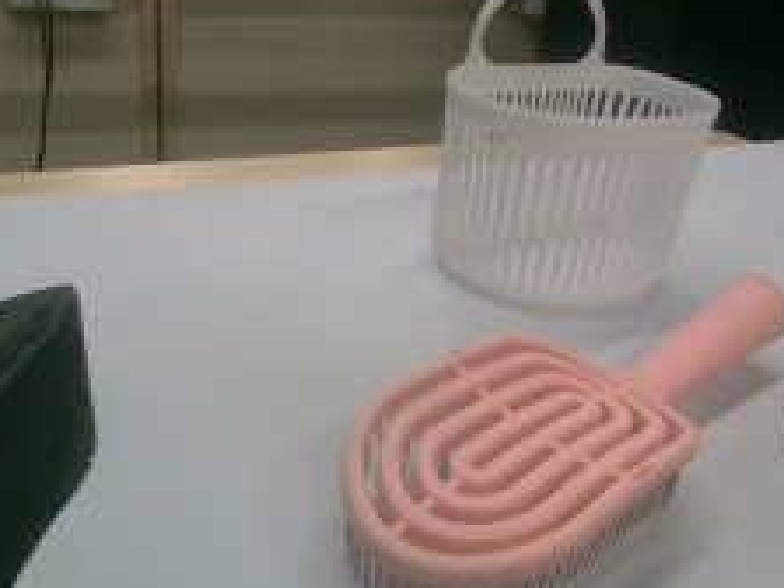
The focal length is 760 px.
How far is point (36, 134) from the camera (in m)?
1.43
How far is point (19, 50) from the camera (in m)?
1.35
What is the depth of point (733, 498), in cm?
25.5
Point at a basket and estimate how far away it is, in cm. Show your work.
Position in the image: (572, 176)
Opposite edges: (444, 104), (690, 187)
Size in pixels = √((690 - 444)² + (187 - 104)²) = 260 px
True size ≈ 11.9 cm
Depth = focal length × true size / size in pixels = 760 × 11.9 / 260 = 34.8 cm
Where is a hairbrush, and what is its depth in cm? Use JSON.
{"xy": [519, 453], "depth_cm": 21.1}
